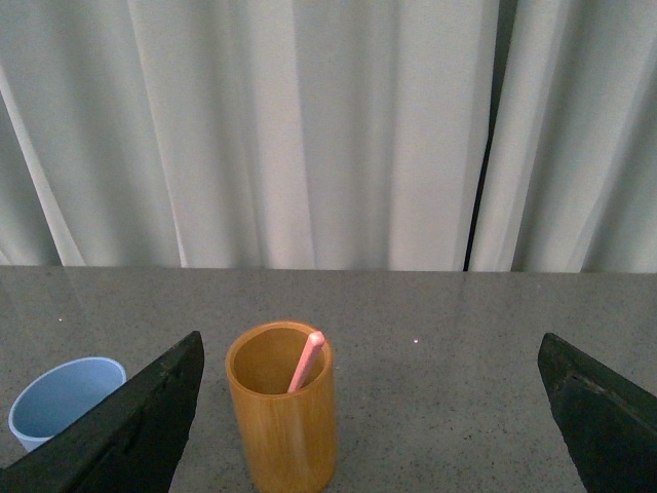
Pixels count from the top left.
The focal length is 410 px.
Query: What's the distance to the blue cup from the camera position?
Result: 0.33 m
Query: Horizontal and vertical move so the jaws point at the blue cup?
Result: 0.22 m to the left, 0.20 m down
